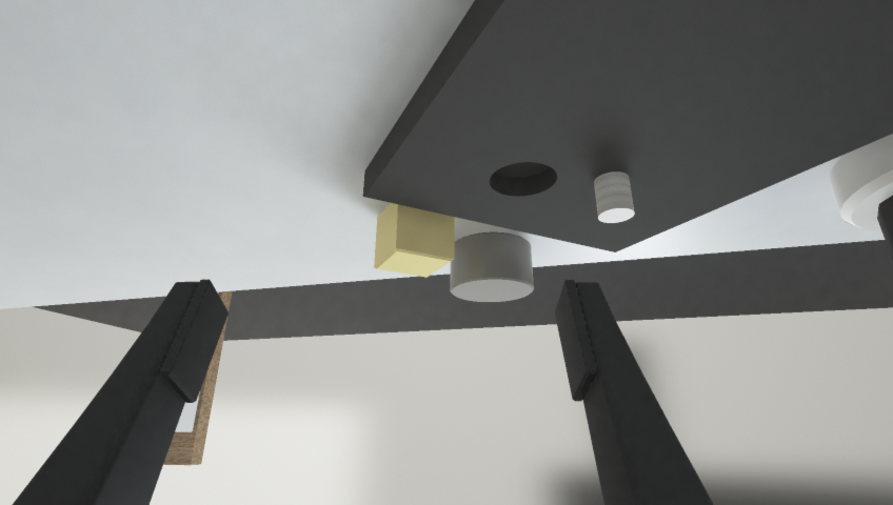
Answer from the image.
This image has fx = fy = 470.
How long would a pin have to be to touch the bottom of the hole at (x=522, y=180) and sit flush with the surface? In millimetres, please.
9 mm
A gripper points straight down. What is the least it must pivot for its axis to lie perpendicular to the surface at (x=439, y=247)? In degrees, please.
90 deg
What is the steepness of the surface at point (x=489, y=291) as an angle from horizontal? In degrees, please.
0 deg
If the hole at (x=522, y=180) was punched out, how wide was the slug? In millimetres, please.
27 mm
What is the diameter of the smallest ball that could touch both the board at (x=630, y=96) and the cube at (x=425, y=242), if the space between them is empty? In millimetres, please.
11 mm
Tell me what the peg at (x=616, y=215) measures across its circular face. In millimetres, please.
13 mm
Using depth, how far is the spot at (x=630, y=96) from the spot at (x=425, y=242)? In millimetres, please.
113 mm
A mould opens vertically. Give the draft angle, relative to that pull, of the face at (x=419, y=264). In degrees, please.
90 deg
